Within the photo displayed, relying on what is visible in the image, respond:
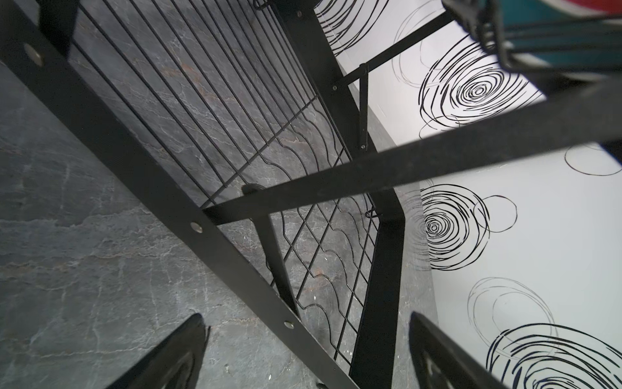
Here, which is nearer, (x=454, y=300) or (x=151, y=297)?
(x=151, y=297)

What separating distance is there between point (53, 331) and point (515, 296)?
933 millimetres

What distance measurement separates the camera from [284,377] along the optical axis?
0.714ft

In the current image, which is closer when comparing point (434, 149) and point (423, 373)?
point (434, 149)

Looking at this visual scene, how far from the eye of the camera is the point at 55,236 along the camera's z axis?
122mm

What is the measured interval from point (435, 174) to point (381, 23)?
0.543 meters

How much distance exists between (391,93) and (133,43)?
593 mm

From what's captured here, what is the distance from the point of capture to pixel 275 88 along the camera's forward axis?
29.5 cm

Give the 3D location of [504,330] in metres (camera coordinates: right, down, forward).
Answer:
(0.561, 0.368, 0.632)

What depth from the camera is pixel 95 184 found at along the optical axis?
5.46 inches

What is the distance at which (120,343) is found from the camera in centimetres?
13.2

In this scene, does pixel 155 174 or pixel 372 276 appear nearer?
pixel 155 174

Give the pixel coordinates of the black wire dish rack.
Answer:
(223, 249)

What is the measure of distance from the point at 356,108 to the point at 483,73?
455 millimetres

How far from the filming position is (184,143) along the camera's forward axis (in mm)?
185

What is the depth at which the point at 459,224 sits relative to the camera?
797mm

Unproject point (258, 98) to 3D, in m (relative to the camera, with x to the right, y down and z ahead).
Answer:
(-0.063, -0.108, 0.264)

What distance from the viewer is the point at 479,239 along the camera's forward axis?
0.745m
